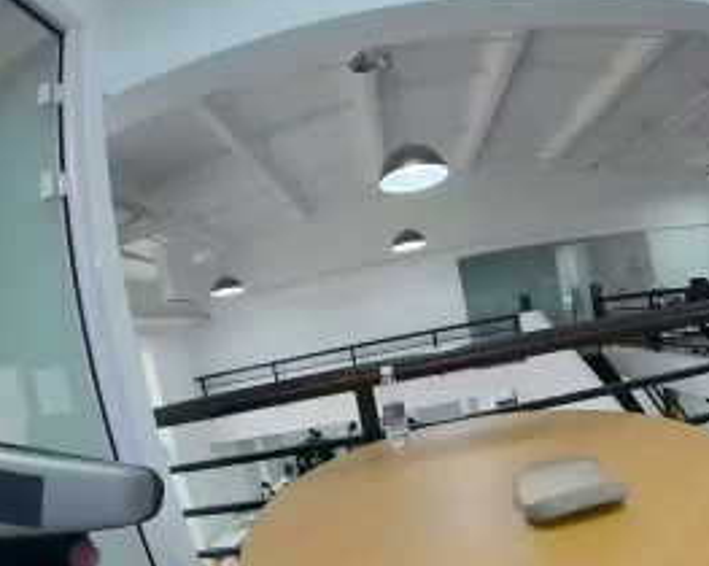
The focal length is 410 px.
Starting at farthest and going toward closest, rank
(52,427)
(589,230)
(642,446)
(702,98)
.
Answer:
(589,230), (702,98), (52,427), (642,446)

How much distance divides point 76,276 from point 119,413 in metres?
0.438

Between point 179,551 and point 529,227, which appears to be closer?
point 179,551

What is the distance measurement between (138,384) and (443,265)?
19.785ft

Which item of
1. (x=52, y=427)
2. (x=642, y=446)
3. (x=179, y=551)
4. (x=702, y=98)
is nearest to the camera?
(x=642, y=446)

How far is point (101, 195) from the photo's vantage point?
50.60 inches

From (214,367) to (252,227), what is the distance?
98.14 inches

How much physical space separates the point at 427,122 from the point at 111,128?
4.487 meters

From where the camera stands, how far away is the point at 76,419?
1.023m

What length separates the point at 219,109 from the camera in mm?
3943

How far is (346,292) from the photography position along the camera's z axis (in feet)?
22.449

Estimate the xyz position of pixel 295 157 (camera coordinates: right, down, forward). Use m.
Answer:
(-0.767, -1.639, 5.400)

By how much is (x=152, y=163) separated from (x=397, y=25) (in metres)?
3.765

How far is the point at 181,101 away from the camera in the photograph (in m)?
1.627

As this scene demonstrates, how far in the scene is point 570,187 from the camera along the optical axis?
664.0cm

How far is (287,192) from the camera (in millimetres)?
5875

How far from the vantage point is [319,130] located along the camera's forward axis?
4909 millimetres

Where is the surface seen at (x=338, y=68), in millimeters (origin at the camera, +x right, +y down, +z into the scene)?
(-166, -2041, 3846)

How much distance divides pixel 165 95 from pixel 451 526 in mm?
1774

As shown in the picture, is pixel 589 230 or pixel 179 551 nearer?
pixel 179 551

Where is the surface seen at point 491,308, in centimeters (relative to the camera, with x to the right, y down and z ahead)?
(234.3, 38.3, 676.8)

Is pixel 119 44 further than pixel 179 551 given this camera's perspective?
Yes

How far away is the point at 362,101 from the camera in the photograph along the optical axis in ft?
14.336
